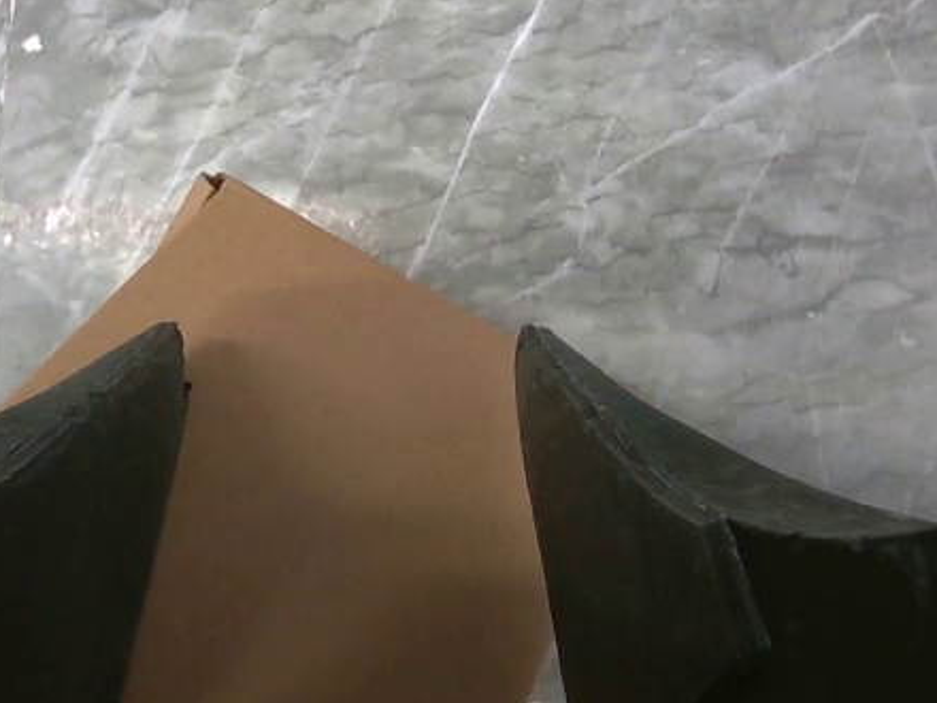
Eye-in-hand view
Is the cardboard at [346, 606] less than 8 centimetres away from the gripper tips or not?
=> Yes.
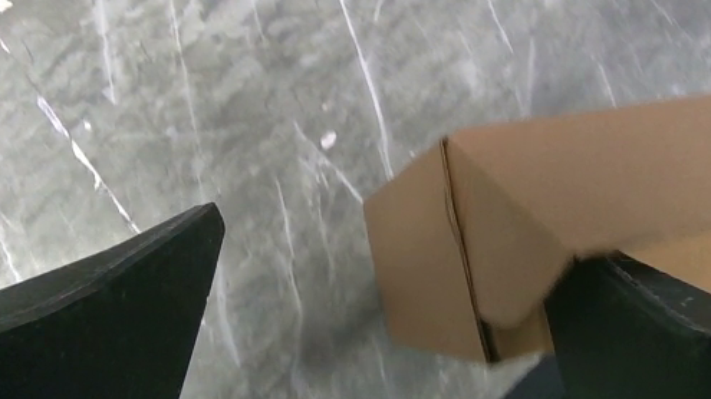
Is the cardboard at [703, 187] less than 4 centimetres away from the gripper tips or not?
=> No.
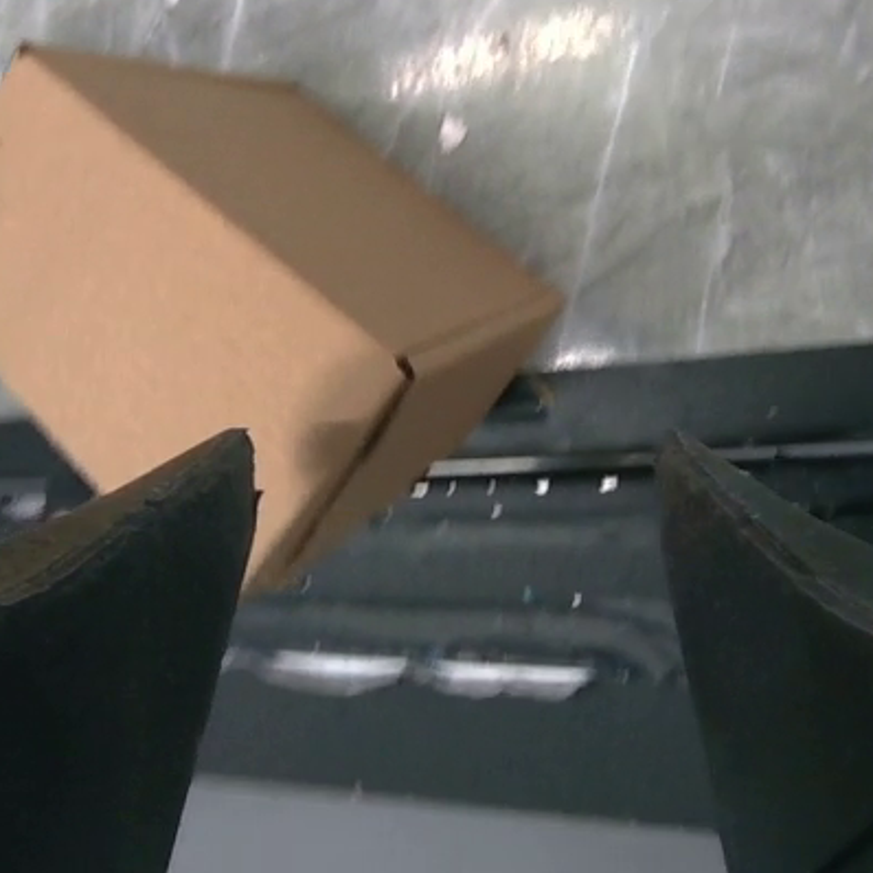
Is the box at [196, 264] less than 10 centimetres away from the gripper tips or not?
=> Yes.
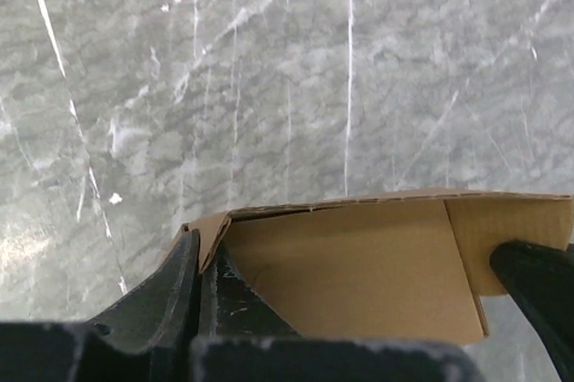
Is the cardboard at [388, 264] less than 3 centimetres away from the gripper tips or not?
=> No.
